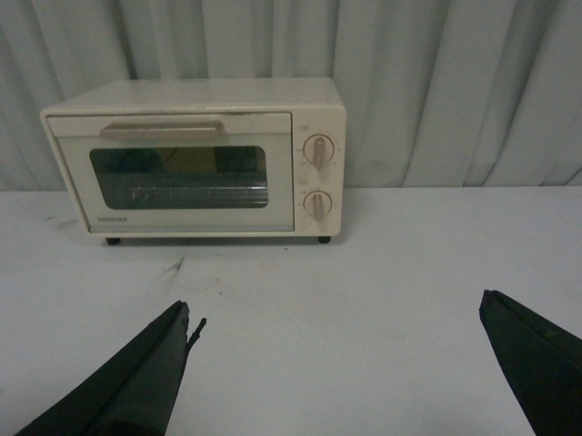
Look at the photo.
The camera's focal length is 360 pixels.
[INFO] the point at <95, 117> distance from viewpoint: 434 mm
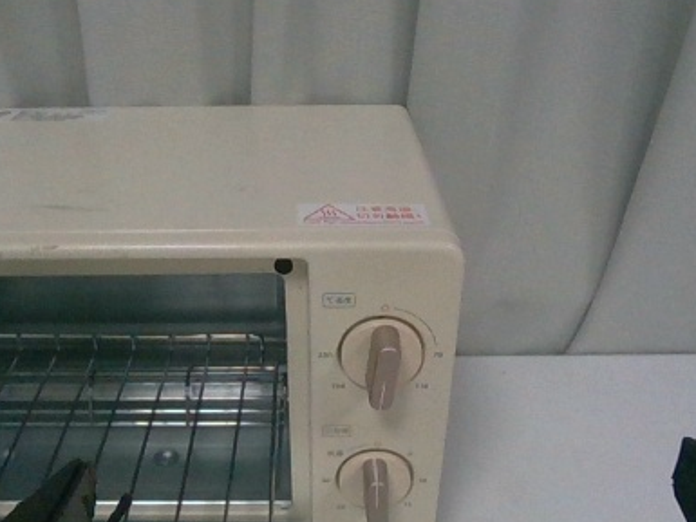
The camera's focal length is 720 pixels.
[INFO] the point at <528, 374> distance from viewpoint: 561 mm
